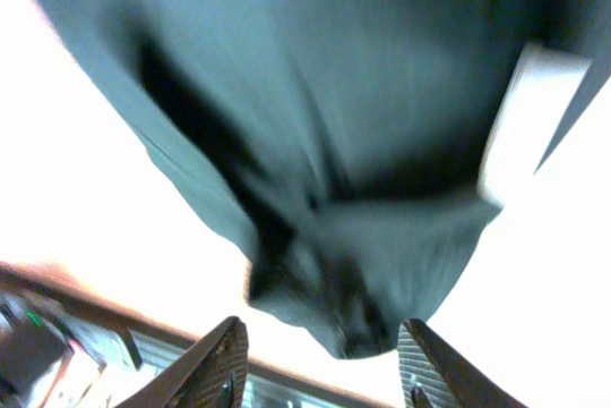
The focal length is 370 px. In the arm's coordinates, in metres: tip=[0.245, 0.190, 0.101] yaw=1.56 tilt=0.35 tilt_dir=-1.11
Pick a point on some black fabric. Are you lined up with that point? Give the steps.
Black fabric: at (308, 108)
Where the gripper would land: (385, 168)
Error right in the image ≈ -0.036 m
Error up in the image ≈ 0.026 m
Image right, in the arm's axes = (cos(yaw), sin(yaw)) = (cos(1.56), sin(1.56)) = (0.011, 1.000)
Image up, in the arm's axes = (-sin(yaw), cos(yaw)) = (-1.000, 0.011)
Move = error right * image right + error up * image up = -0.036 * (0.011, 1.000) + 0.026 * (-1.000, 0.011) = (-0.026, -0.036) m
Target = tip + move = (0.245, 0.190) + (-0.026, -0.036) = (0.219, 0.154) m
Length of the move = sqrt((-0.026)^2 + (-0.036)^2) = 0.044 m
Lined up (within 0.02 m)? 0.044 >= 0.02, so no
